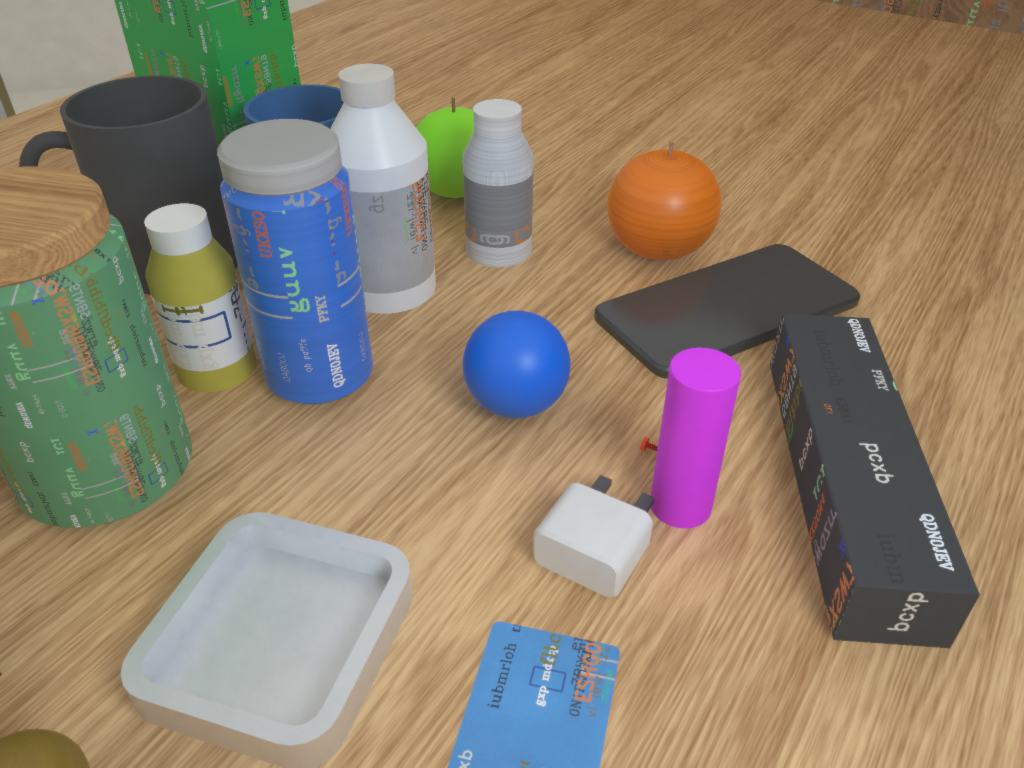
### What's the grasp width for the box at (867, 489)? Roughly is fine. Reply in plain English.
I'd say 2 in.

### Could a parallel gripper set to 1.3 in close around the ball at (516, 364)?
nope

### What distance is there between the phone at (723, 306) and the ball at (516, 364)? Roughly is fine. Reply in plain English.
I get 7 in.

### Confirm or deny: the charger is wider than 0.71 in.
yep

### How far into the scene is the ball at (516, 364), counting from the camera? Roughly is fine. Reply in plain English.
Its depth is about 17 in.

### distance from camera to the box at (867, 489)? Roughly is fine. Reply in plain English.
I'd estimate 15 in.

